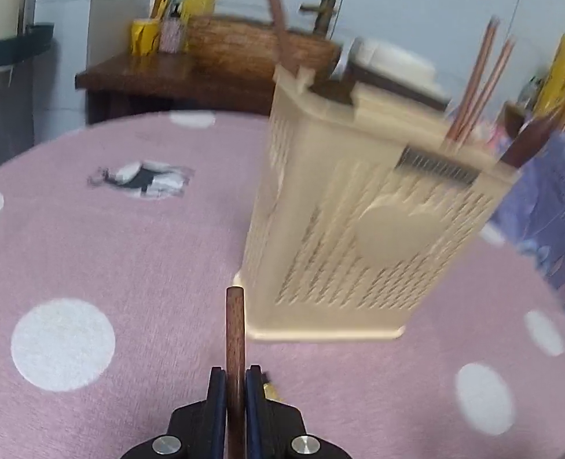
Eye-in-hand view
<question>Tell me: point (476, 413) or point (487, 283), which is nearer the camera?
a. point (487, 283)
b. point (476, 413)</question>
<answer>b.</answer>
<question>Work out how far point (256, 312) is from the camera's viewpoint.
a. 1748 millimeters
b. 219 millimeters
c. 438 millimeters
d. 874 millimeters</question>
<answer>b.</answer>
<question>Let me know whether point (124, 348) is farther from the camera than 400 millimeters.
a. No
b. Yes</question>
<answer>a.</answer>
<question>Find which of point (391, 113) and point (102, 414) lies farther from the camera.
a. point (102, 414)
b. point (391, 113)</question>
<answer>b.</answer>
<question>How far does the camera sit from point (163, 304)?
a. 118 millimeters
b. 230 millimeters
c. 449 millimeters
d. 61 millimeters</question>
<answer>b.</answer>
